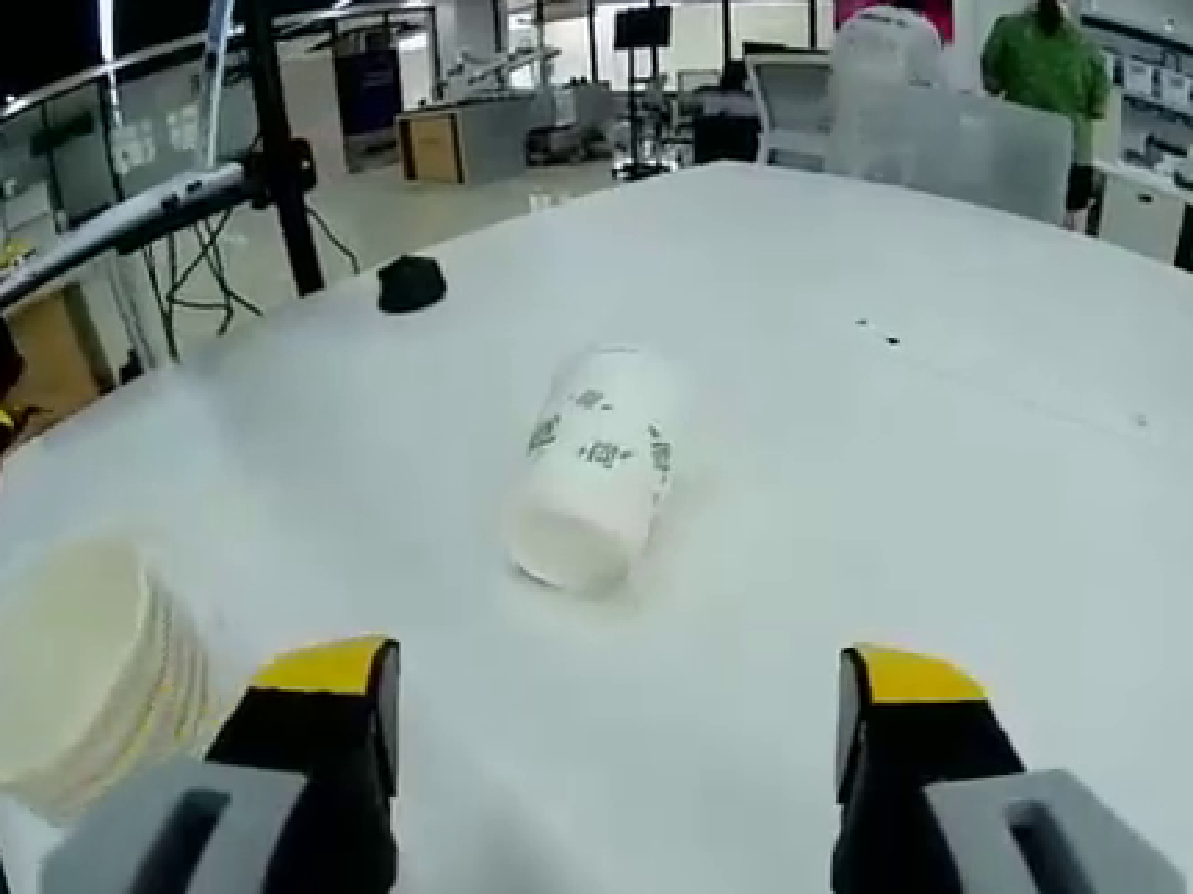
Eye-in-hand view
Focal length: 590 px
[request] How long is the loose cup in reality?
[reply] It comes to about 10 cm.
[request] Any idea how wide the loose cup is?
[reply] It's about 6 cm across.
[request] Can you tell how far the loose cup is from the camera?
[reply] Approximately 21 cm.
